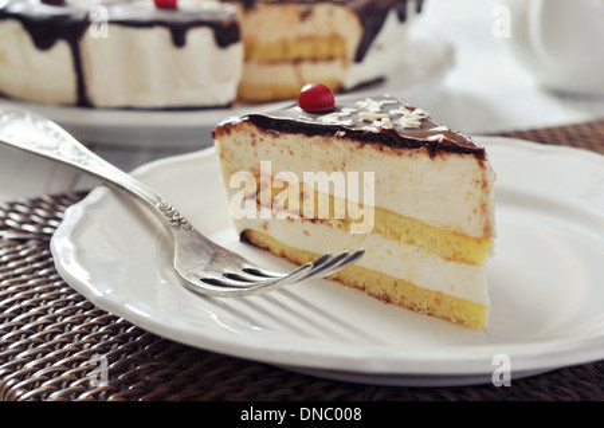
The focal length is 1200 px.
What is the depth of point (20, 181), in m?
0.492
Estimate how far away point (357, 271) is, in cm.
39.5
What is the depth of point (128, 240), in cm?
38.7
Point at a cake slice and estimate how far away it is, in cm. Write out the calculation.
Position in the image: (367, 200)
Opposite edges: (214, 133), (490, 254)
Apparent span = √((490 - 214)² + (254 - 133)²) = 301 px
Physical span ≈ 9.8 cm
Distance from the camera = focal length × physical span / apparent span = 1200 × 9.8 / 301 = 39.1 cm
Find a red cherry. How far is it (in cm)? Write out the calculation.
Position in the image: (316, 98)
Opposite edges: (298, 97), (334, 99)
Apparent span = √((334 - 298)² + (99 - 97)²) = 36 px
Physical span ≈ 1.2 cm
Distance from the camera = focal length × physical span / apparent span = 1200 × 1.2 / 36 = 40.0 cm
